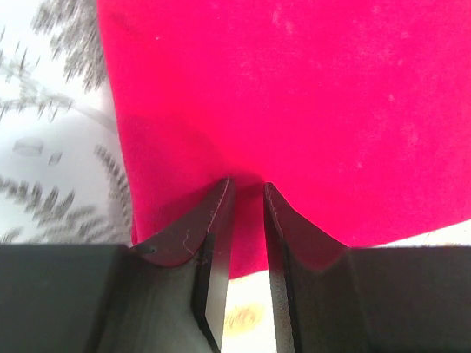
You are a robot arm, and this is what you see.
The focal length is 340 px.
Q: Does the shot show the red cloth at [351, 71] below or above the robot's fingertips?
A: The red cloth at [351, 71] appears above the robot's fingertips in the shot.
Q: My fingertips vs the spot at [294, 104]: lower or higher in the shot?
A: In the shot, the fingertips appear lower than the spot at [294, 104].
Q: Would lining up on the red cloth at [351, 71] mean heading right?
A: Yep
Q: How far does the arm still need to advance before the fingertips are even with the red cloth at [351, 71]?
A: Around 4 cm forward.
